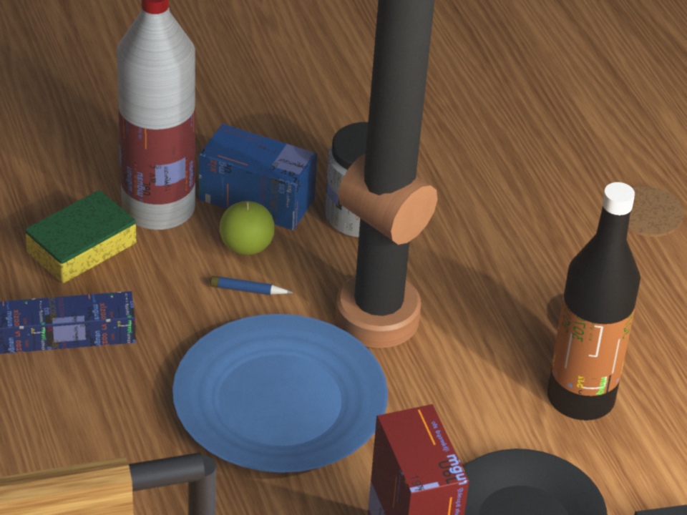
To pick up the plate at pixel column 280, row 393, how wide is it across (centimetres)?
23
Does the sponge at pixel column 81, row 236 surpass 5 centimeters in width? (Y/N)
Y
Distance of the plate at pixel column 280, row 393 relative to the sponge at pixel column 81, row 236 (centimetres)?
31
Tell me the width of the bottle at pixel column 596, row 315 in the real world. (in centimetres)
7
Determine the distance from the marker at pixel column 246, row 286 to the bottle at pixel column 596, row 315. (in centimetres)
44
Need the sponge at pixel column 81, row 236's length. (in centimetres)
12
